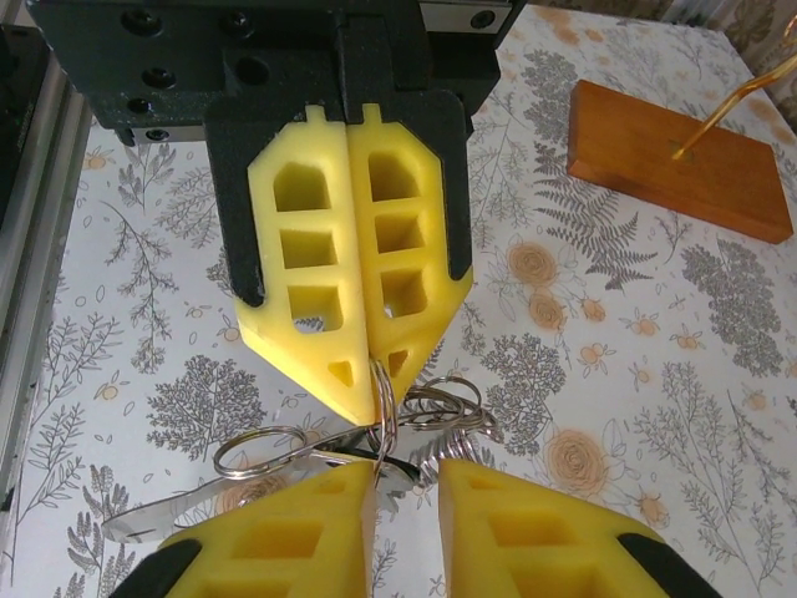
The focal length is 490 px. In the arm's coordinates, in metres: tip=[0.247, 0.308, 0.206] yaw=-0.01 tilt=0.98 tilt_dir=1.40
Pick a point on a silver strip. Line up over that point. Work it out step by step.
Silver strip: at (443, 18)
Spot straight below the gripper: (322, 545)
Error right in the image ≈ 0.003 m
Error up in the image ≈ 0.099 m
Image right, in the arm's axes = (cos(yaw), sin(yaw)) = (cos(-0.01), sin(-0.01)) = (1.000, -0.010)
Image up, in the arm's axes = (-sin(yaw), cos(yaw)) = (0.010, 1.000)
Move = error right · image right + error up · image up = 0.003 · (1.000, -0.010) + 0.099 · (0.010, 1.000) = (0.004, 0.099) m
Goal = tip + move = (0.247, 0.308) + (0.004, 0.099) = (0.251, 0.407) m
Distance to move = √(0.004² + 0.099²) = 0.099 m
Lined up already (within 0.02 m)? 0.099 ≥ 0.02, so no
